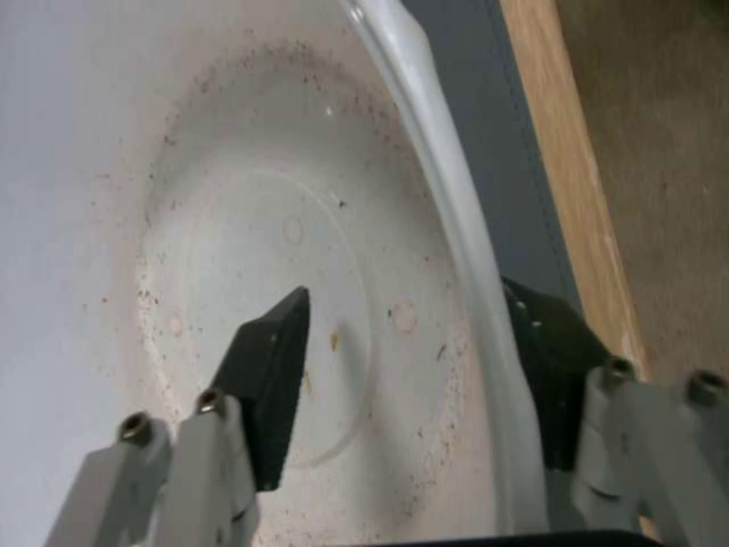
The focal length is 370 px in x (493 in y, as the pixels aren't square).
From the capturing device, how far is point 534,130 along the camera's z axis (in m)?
0.15

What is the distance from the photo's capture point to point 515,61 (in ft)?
0.47

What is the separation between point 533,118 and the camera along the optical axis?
0.482 ft

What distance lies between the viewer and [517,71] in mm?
145

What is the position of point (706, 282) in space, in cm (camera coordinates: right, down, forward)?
(67.3, 1.3, 72.9)

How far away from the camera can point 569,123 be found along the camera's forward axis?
14.4 centimetres

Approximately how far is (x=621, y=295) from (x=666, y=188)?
787mm

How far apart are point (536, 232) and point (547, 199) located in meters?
0.01

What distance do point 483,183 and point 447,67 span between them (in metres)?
0.04

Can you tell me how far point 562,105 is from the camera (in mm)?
144

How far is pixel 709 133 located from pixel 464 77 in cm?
85.3

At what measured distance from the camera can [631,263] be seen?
2.500 ft

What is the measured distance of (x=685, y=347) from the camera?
2.440 feet

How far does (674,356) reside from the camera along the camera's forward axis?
749mm

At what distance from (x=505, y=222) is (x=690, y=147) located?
0.83 m

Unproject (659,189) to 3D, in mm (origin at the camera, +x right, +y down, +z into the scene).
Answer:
(591, -128, 741)

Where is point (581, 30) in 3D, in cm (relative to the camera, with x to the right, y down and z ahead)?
(44.6, -37.9, 76.3)

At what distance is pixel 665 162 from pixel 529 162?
80.4 centimetres
